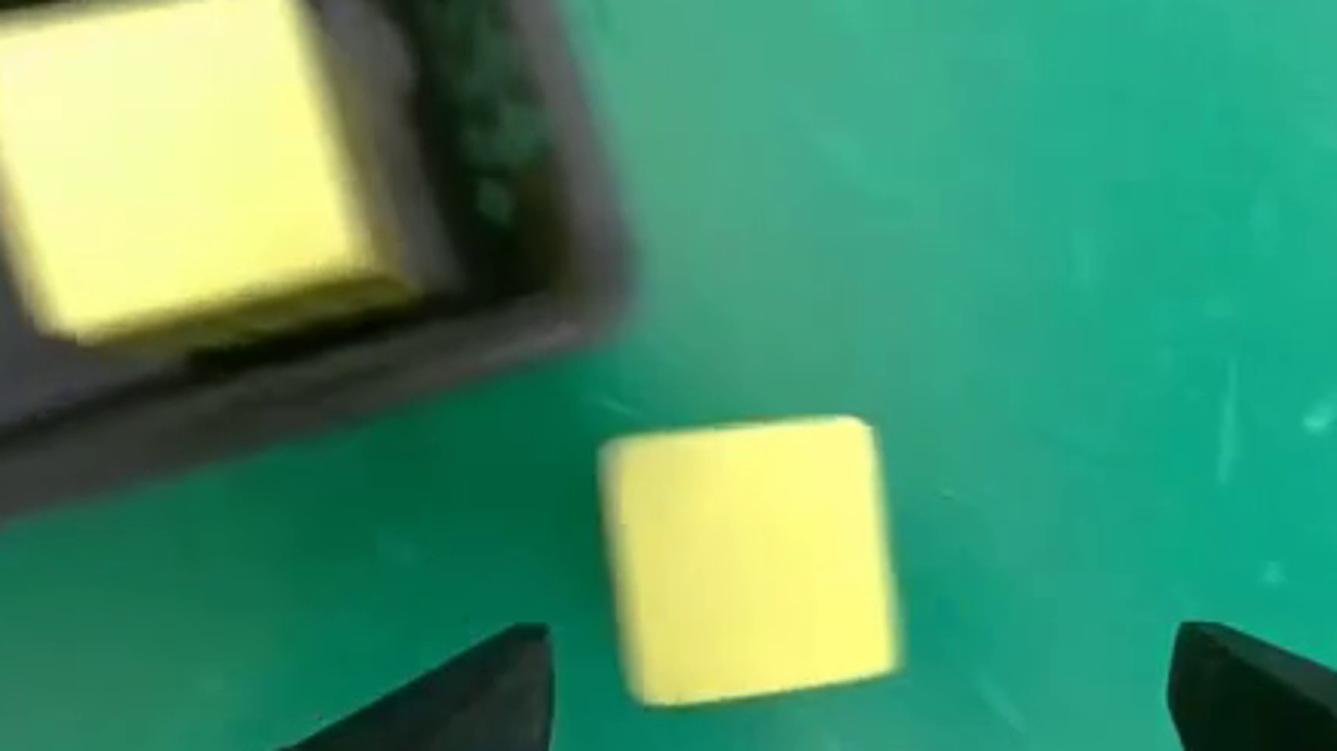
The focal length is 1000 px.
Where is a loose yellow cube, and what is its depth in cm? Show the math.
Position in the image: (749, 559)
Endpoints: (733, 424), (767, 695)
Span in the image = √((767 - 733)² + (695 - 424)²) = 273 px
True span ≈ 2.5 cm
Depth = focal length × true span / span in the image = 1000 × 2.5 / 273 = 9.2 cm
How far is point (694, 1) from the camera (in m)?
0.125
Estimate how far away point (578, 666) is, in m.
0.127
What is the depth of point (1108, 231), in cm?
13.5
